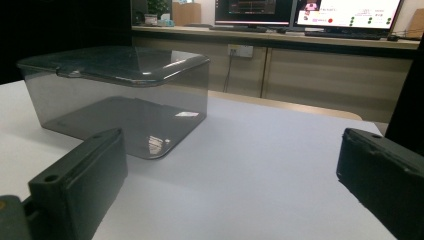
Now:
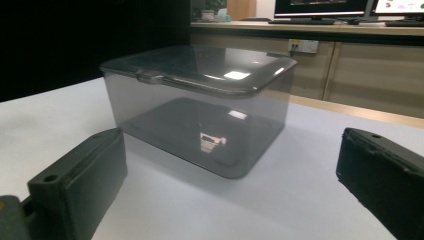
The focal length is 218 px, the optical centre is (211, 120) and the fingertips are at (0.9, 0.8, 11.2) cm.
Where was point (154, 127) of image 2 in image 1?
[80, 121]
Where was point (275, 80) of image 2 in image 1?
[184, 72]
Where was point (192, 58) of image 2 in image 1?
[114, 55]
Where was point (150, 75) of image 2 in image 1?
[69, 70]
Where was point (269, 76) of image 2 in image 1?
[180, 69]
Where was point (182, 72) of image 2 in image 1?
[100, 67]
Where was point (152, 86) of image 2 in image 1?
[72, 81]
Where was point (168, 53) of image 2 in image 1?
[93, 52]
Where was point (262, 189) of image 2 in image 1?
[178, 166]
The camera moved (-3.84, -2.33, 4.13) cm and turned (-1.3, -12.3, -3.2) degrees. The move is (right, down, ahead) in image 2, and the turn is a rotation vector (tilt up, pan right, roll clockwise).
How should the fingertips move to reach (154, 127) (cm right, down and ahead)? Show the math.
In image 1: (80, 121)
Lens distortion: small, but there's too little parallax to triangulate reliably
Depth ≈ 28.5 cm
Right of the camera = (x − centre x) × depth ÷ focal length = (154 − 211) × 28.5 ÷ 218 = -7.5 cm
Down from the camera = (y − centre y) × depth ÷ focal length = (127 − 120) × 28.5 ÷ 218 = 0.9 cm
From the fingertips = (right, down, depth) − fingertips = (-7.5, 0.9, 28.5) − (0.9, 0.8, 11.2) = (-8.4, 0.1, 17.3) cm
If I closed now, would that point be between the fingertips? no
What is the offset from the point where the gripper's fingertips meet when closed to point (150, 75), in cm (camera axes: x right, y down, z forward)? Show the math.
In image 1: (69, 70)
Lens distortion: small
Corrected for the turn = (69, 70) rotated by (1.3, 12.3, 3.2) degrees = (130, 64)
Parallax in x = 130 − 150 = -20 px
Pixels from centre = 130 − 211 = -81 px
Depth = (focal length × move right − pixels from centre × move ahead) ÷ parallax = (218 × (-3.84) − (-81) × 4.13) ÷ (-20) = (-837.12 − (-334.53)) ÷ (-20) = -502.59 ÷ (-20) = 25.1 cm
Right of the camera = (x − centre x) × depth ÷ focal length = (150 − 211) × 25.1 ÷ 218 = -7.0 cm
Down from the camera = (y − centre y) × depth ÷ focal length = (75 − 120) × 25.1 ÷ 218 = -5.2 cm
From the fingertips = (right, down, depth) − fingertips = (-7.0, -5.2, 25.1) − (0.9, 0.8, 11.2) = (-7.9, -6.0, 13.9) cm
If I closed now, would that point be between the fingertips? no
